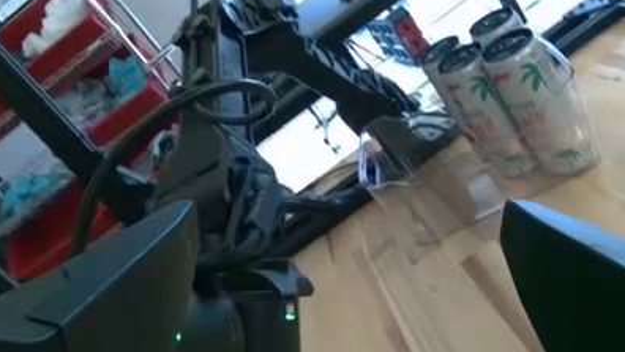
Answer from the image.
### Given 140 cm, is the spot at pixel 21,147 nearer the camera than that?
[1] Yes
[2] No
[2]

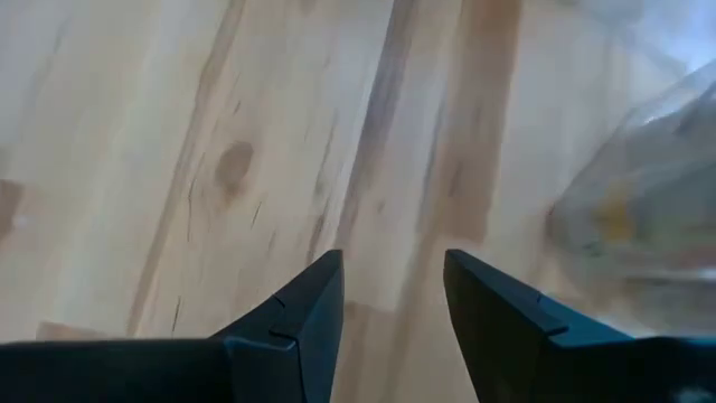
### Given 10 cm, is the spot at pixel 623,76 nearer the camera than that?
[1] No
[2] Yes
[1]

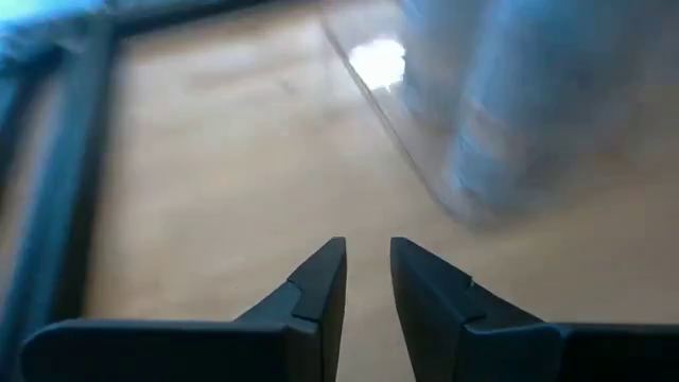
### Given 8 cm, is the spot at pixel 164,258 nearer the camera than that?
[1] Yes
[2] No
[2]

